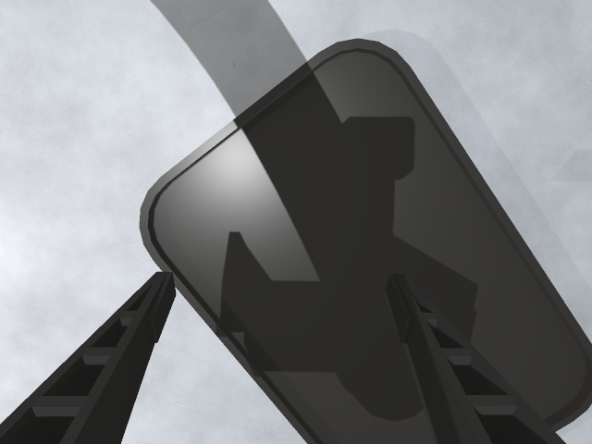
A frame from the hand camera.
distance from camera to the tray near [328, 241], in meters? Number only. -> 0.255
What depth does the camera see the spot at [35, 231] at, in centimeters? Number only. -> 25.7
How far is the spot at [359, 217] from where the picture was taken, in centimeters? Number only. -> 25.2
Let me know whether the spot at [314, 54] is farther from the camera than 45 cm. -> No
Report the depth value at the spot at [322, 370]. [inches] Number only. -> 10.7
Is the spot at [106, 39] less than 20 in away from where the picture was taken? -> Yes
